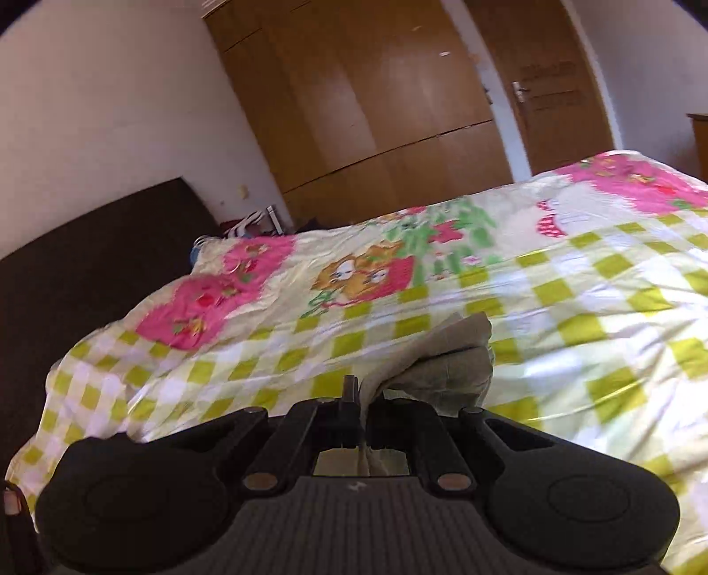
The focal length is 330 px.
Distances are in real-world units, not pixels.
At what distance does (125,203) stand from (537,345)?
4.931 feet

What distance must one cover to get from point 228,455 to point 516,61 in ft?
10.302

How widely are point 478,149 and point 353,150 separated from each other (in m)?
0.888

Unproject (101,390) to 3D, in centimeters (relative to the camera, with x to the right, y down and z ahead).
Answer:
(-61.4, 20.2, 60.1)

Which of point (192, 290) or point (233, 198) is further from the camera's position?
point (233, 198)

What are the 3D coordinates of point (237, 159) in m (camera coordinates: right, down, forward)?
(-0.827, -1.023, 2.028)

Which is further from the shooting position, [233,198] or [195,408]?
[233,198]

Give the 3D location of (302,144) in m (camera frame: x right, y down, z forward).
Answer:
(-0.404, -1.206, 2.225)

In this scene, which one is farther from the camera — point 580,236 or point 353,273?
point 353,273

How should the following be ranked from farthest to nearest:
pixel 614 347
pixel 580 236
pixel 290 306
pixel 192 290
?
pixel 192 290 → pixel 290 306 → pixel 580 236 → pixel 614 347

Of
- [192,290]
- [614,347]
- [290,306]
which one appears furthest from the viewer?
[192,290]

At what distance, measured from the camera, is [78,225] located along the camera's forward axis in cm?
87.4

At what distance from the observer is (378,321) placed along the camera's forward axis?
0.559 metres

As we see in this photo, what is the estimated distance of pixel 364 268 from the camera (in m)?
0.827

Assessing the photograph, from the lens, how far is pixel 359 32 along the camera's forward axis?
1691 mm

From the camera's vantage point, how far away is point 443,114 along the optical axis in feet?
6.266

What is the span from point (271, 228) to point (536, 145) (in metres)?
2.299

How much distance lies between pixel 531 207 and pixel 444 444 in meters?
0.822

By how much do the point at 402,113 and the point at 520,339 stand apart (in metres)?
2.097

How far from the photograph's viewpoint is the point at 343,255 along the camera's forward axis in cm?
97.6

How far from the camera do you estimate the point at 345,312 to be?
64.8cm

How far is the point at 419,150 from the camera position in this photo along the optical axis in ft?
6.818

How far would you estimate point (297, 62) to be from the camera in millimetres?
1884
